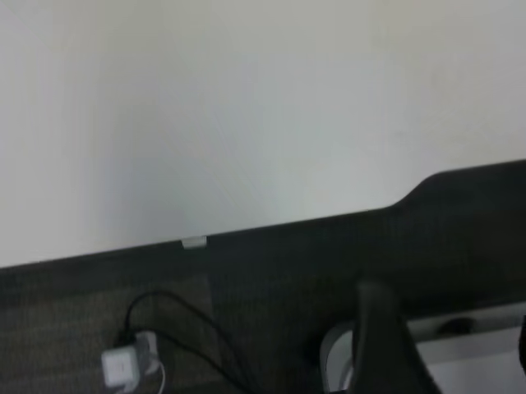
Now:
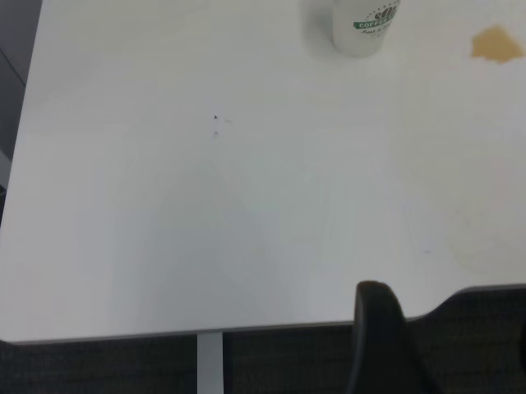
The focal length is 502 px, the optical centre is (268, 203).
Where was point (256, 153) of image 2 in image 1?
[209, 36]
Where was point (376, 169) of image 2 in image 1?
[344, 45]
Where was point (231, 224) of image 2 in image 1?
[192, 125]
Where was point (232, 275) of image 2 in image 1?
[200, 181]
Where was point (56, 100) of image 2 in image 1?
out of view
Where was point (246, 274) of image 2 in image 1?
[215, 178]
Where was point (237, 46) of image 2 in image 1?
out of view
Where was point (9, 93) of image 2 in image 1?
out of view
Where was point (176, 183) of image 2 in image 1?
[123, 81]
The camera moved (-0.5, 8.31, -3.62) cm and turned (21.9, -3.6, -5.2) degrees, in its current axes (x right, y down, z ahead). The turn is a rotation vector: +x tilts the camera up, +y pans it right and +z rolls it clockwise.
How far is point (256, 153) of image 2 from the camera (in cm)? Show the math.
Match in image 1: (209, 36)
Lens distortion: small
Without the rotation = (209, 36) rotated by (-21.9, 3.6, 5.2) degrees = (249, 231)
Parallax in y = 231 - 153 = 78 px
Pixels from centre = 231 - 203 = 28 px
Depth = (focal length × move down - pixels from centre × move ahead) / parallax = (502 × 8.31 - 28 × (-3.62)) / 78 = (4171.62 - (-101.36)) / 78 = 4272.98 / 78 = 54.8 cm
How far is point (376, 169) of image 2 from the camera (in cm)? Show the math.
Match in image 1: (344, 45)
Lens distortion: small
Without the rotation = (344, 45) rotated by (-21.9, 3.6, 5.2) degrees = (378, 250)
Parallax in y = 250 - 169 = 81 px
Pixels from centre = 250 - 203 = 47 px
Depth = (focal length × move down - pixels from centre × move ahead) / parallax = (502 × 8.31 - 47 × (-3.62)) / 81 = (4171.62 - (-170.14)) / 81 = 4341.76 / 81 = 53.6 cm
